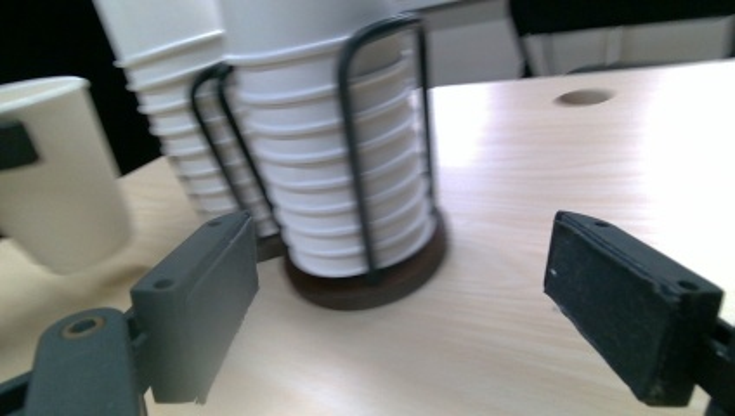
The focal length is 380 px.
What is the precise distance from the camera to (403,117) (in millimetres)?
179

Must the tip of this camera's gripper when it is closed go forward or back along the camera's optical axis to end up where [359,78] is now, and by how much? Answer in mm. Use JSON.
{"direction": "forward", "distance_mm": 45}

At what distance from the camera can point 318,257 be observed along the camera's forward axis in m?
0.202

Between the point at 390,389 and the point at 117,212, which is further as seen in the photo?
the point at 117,212

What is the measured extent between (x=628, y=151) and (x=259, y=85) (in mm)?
262

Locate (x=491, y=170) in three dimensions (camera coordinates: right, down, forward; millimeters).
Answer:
(98, -29, 297)

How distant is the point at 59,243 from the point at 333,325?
0.188m

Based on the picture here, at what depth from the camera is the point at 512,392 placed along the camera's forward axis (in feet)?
0.480

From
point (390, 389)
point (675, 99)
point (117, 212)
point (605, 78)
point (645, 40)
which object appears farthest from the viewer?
point (645, 40)

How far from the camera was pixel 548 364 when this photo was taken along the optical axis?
5.99 inches

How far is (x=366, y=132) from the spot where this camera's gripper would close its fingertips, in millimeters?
69

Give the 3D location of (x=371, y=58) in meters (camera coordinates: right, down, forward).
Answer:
(0.002, -0.063, 0.158)

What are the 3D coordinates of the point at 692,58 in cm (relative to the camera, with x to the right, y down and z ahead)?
(102.8, -47.2, 118.4)

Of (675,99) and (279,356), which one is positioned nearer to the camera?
(279,356)

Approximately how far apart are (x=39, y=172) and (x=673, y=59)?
5.285 ft

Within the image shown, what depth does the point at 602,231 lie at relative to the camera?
0.273 ft

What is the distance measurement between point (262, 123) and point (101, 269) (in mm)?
239

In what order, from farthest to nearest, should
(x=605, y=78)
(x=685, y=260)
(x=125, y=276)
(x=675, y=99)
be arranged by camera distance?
(x=605, y=78) > (x=675, y=99) > (x=125, y=276) > (x=685, y=260)

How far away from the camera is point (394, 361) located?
0.171 m

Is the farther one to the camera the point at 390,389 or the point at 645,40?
the point at 645,40

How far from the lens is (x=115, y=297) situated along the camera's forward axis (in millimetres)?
272

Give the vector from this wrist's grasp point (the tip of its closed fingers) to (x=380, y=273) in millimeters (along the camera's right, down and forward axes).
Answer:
(-2, 29, 91)

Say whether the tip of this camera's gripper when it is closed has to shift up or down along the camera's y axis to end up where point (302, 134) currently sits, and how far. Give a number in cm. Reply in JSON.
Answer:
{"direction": "up", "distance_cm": 3.9}

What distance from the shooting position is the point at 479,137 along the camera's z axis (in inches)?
13.95

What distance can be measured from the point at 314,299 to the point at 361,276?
0.098ft

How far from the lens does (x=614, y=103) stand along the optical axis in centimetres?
35.0

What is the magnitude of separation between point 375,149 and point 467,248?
92mm
